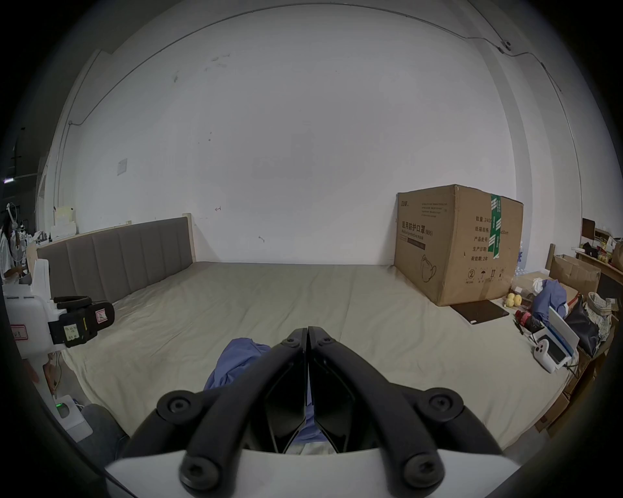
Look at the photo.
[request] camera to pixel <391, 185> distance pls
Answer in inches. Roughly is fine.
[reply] 42 inches
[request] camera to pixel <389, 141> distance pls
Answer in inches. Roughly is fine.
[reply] 39 inches
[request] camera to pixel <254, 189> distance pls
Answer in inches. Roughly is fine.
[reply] 45 inches
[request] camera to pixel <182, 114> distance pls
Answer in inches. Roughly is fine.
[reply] 41 inches
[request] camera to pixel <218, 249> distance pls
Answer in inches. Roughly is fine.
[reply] 50 inches
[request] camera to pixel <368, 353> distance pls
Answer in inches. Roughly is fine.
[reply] 17 inches
